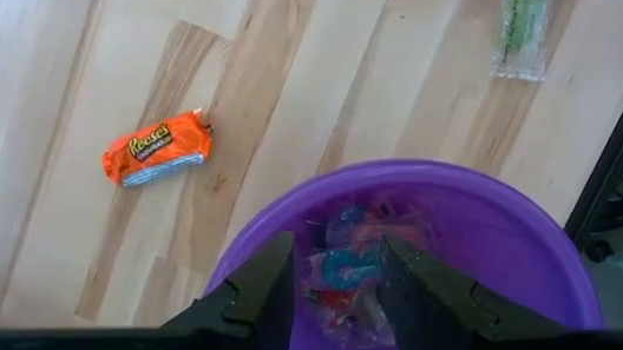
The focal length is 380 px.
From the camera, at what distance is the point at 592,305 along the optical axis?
0.151m

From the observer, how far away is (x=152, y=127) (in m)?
0.260

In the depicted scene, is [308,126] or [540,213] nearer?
[540,213]

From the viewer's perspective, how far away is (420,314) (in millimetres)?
78

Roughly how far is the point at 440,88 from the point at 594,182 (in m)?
0.133

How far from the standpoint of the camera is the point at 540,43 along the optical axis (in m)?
0.267

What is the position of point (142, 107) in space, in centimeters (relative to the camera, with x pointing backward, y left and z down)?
(-27.0, 12.1, -4.8)

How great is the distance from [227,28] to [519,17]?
20.1 centimetres

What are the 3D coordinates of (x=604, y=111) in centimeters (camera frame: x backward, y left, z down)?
(-27.4, -20.8, -4.5)

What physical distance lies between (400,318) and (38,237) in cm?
29.8

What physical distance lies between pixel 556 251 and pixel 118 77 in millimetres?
278

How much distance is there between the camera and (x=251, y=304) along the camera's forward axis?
0.211ft

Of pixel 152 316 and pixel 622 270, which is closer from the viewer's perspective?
pixel 152 316

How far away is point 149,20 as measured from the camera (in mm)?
262

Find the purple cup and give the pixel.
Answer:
(513,244)

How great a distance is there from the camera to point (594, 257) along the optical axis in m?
1.091

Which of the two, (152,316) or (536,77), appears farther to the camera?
(152,316)

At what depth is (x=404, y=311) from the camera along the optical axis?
3.42 inches
